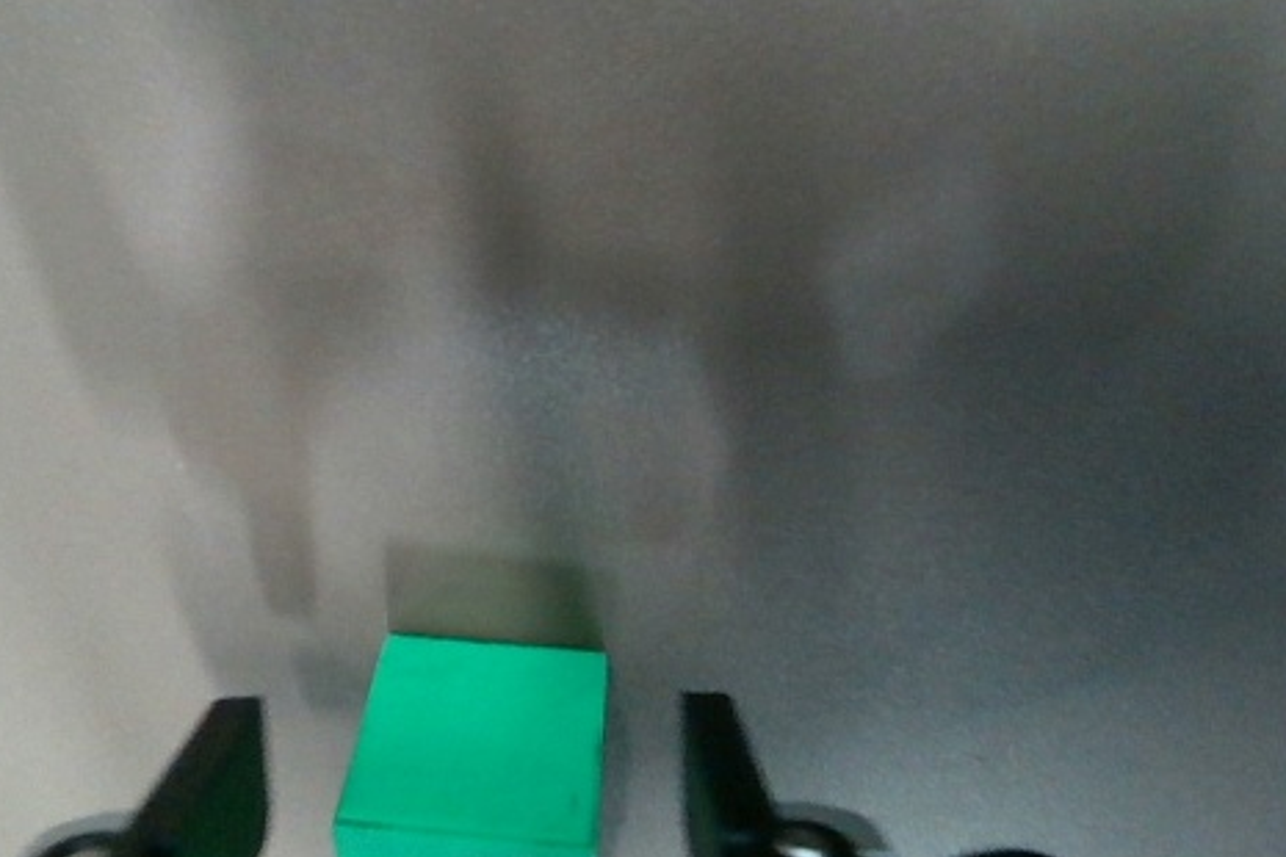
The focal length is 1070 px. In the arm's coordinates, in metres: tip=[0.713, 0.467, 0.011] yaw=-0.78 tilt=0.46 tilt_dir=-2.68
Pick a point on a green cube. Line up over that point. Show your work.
Green cube: at (466, 822)
Spot straight below the gripper: (472, 739)
Offset right in the picture ≈ 0.004 m
Offset up in the picture ≈ 0.013 m, after correcting for the viewing angle (in raw pixels, the point is below the landing spot)
Picture right, in the arm's axes = (cos(yaw), sin(yaw)) = (cos(-0.78), sin(-0.78)) = (0.711, -0.703)
Picture up, in the arm's axes = (-sin(yaw), cos(yaw)) = (0.703, 0.711)
Move = offset right × picture right + offset up × picture up = 0.004 × (0.711, -0.703) + 0.013 × (0.703, 0.711) = (0.012, 0.006) m
Goal = tip + move = (0.713, 0.467) + (0.012, 0.006) = (0.725, 0.473) m
Length of the move = √(0.012² + 0.006²) = 0.013 m
Lined up to begin with (within 0.02 m)? 0.013 < 0.02, so yes
